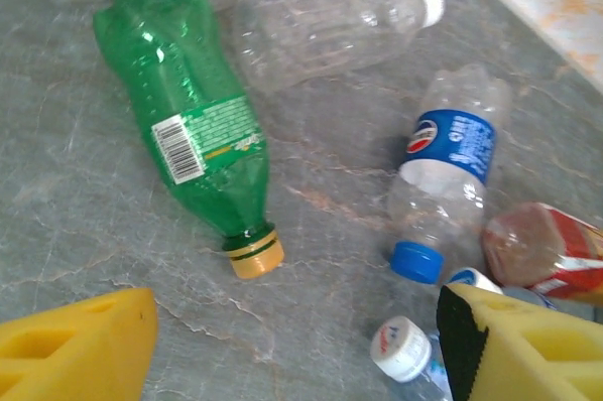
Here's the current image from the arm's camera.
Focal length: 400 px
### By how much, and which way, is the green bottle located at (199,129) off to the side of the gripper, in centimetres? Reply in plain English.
Compared with the fingertips, the green bottle located at (199,129) sits off to the side by 4.6 cm to the left.

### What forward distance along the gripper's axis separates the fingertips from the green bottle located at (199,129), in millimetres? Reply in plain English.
The axial distance from the jaws to the green bottle located at (199,129) is 106 mm.

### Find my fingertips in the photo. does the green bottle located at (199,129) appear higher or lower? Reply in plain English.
In the photo, the green bottle located at (199,129) appears higher than the fingertips.

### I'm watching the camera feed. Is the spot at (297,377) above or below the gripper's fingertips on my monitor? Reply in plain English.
In the image, the spot at (297,377) is below the gripper's fingertips.

